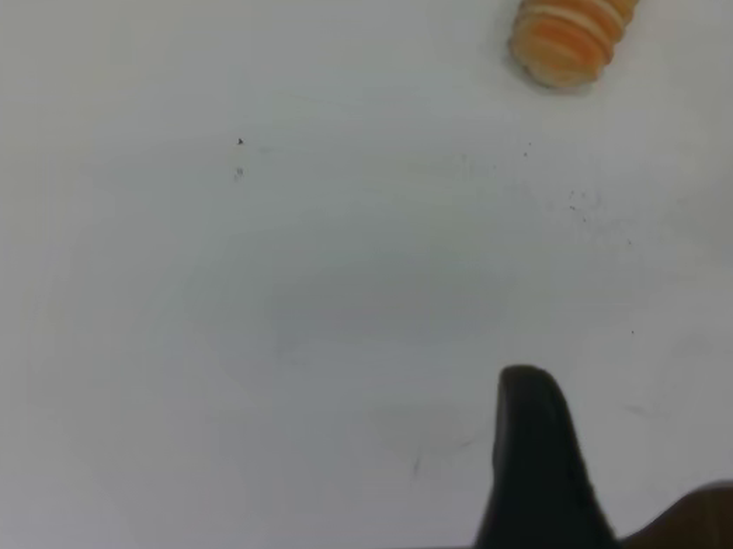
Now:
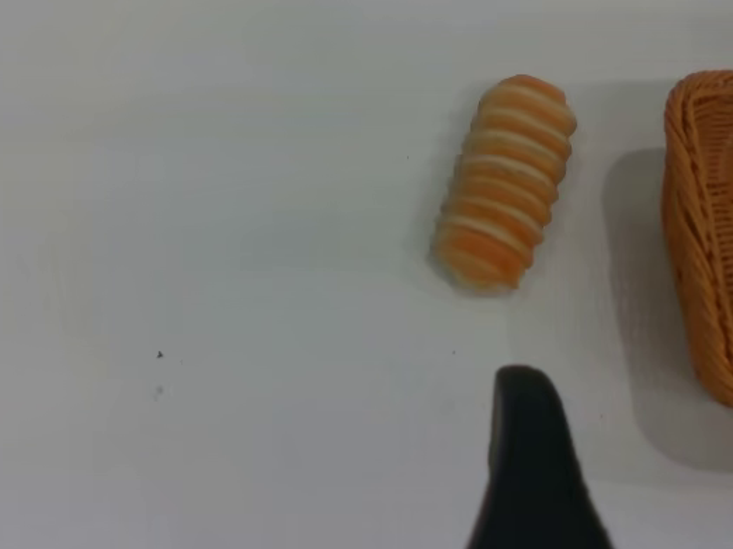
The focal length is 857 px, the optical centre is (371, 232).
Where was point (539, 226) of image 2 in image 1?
[622, 21]
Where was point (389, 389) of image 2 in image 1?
[465, 175]
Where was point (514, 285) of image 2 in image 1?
[594, 77]
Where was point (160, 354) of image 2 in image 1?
[241, 141]
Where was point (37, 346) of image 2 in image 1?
[124, 129]
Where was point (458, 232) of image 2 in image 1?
[537, 21]
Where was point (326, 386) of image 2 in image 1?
[402, 171]
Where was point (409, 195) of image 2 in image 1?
[487, 2]
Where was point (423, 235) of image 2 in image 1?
[500, 38]
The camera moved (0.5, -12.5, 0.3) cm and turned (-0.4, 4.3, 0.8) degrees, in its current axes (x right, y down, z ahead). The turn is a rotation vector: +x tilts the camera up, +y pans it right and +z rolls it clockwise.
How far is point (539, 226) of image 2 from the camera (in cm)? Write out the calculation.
Same point in image 1: (622, 21)
Lens distortion: small
Corrected for the turn = (622, 21) rotated by (0.4, -4.3, -0.8) degrees = (551, 16)
Disparity in y = 16 - 226 = -210 px
Pixels from centre = 16 - 232 = -216 px
Depth = (focal length * move down - pixels from centre * move ahead) / disparity = (857 * (-12.5) - (-216) * 0.3) / (-210) = (-10712.5 - (-64.8)) / (-210) = -10647.7 / (-210) = 50.7 cm
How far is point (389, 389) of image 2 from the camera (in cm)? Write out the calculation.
Same point in image 1: (465, 175)
Lens distortion: small
Corrected for the turn = (465, 175) rotated by (0.4, -4.3, -0.8) degrees = (400, 168)
Disparity in y = 168 - 389 = -221 px
Pixels from centre = 168 - 232 = -64 px
Depth = (focal length * move down - pixels from centre * move ahead) / disparity = (857 * (-12.5) - (-64) * 0.3) / (-221) = (-10712.5 - (-19.2)) / (-221) = -10693.3 / (-221) = 48.4 cm
